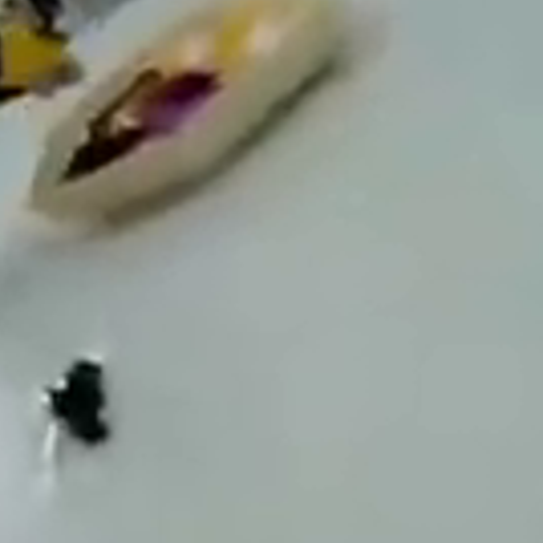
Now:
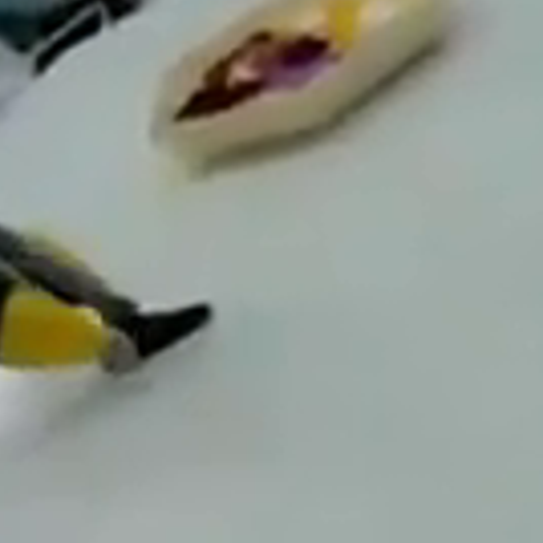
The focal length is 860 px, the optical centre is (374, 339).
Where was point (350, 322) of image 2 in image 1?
[250, 389]
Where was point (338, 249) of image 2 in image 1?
[238, 303]
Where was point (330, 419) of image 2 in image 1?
[229, 507]
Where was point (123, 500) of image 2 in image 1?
out of view
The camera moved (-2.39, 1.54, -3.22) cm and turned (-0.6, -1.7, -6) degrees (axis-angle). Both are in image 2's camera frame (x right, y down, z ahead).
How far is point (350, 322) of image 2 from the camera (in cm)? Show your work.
In image 1: (250, 389)
Lens distortion: small
Without the rotation = (250, 389) rotated by (0.6, 1.7, 6) degrees = (272, 368)
Shift in x = 272 - 350 = -78 px
Pixels from centre = 272 - 374 = -102 px
Depth = (focal length · move right - pixels from centre · move ahead) / shift = (860 · (-2.39) - (-102) · (-3.22)) / (-78) = (-2055.4 - 328.44) / (-78) = -2383.84 / (-78) = 30.6 cm
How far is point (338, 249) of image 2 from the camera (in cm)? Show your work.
In image 1: (238, 303)
Lens distortion: small
Without the rotation = (238, 303) rotated by (0.6, 1.7, 6) degrees = (269, 282)
Shift in x = 269 - 338 = -69 px
Pixels from centre = 269 - 374 = -105 px
Depth = (focal length · move right - pixels from centre · move ahead) / shift = (860 · (-2.39) - (-105) · (-3.22)) / (-69) = (-2055.4 - 338.1) / (-69) = -2393.5 / (-69) = 34.7 cm
